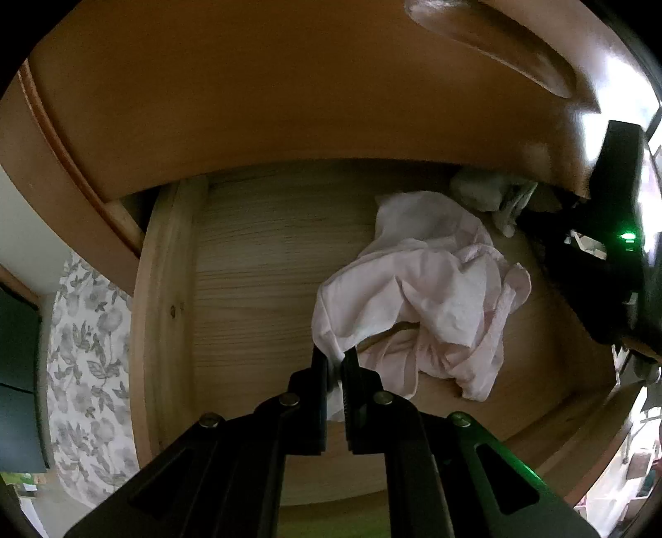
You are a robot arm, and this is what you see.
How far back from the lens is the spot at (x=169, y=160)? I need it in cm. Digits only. 8.0
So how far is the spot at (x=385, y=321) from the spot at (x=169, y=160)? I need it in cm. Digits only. 12.2
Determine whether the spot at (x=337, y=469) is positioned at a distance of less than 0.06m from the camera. no
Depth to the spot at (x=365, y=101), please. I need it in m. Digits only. 0.074
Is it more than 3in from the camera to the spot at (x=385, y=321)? yes
